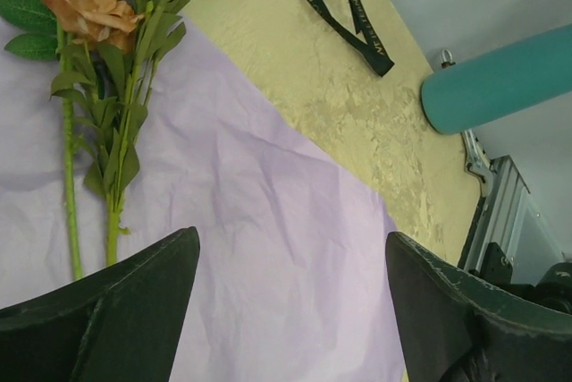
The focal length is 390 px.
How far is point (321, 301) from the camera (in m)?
0.381
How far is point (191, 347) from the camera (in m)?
0.293
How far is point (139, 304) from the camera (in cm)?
9.6
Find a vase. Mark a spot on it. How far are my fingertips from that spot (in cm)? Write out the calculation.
Where the fingertips would meet: pixel (291, 237), depth ~ 14.8 cm
Vase: pixel (527, 72), depth ~ 46.8 cm
Forward = object depth - fingertip depth = 46.8 - 14.8 = 32.0 cm
Right of the fingertips ~ 27.3 cm
Down from the fingertips ~ -14.7 cm
Straight-line distance = sqrt(forward**2 + right**2 + down**2) = sqrt(32.0**2 + 27.3**2 + (-14.7)**2) = 44.6 cm
